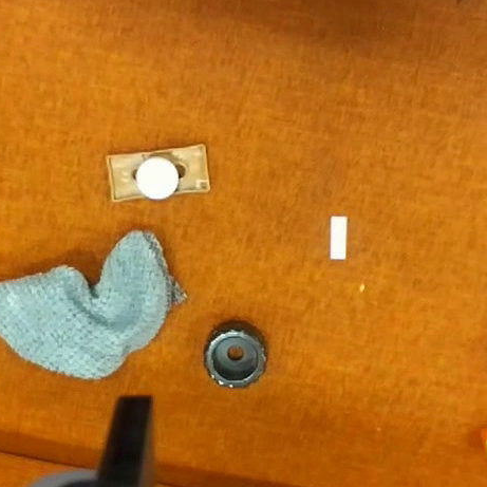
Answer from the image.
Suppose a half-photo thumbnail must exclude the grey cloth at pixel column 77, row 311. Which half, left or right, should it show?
Right.
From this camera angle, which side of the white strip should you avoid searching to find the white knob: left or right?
Right.
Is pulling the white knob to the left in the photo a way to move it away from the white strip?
Yes.
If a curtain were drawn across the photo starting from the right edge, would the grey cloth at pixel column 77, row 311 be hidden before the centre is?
No.
